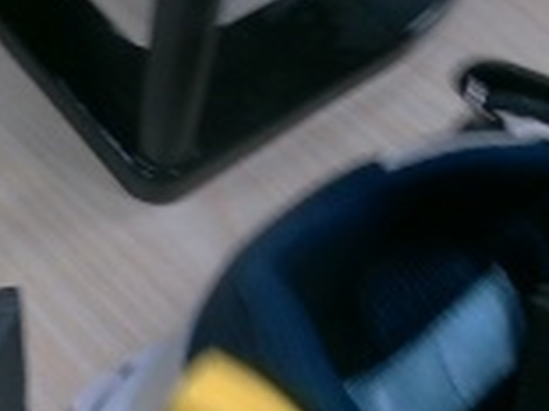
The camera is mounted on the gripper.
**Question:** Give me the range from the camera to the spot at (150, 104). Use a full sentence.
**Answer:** The spot at (150, 104) has a depth from the camera of 0.201 metres.

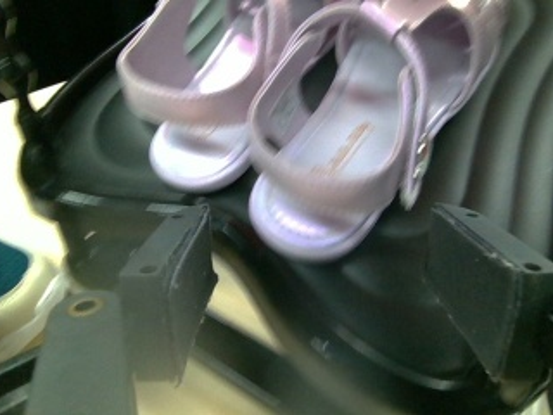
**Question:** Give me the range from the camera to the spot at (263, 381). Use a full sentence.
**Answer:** The spot at (263, 381) has a depth from the camera of 0.212 metres.

